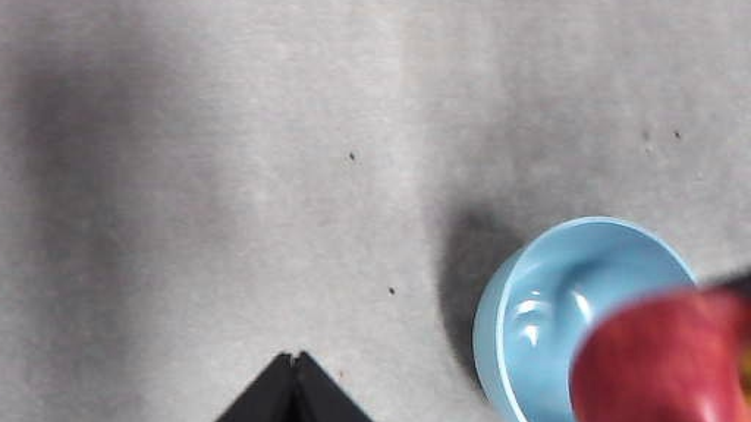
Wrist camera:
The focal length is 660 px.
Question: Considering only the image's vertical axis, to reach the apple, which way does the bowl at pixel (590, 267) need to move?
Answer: down

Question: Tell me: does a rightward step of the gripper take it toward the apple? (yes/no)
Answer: yes

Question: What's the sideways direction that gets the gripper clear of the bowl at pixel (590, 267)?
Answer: left

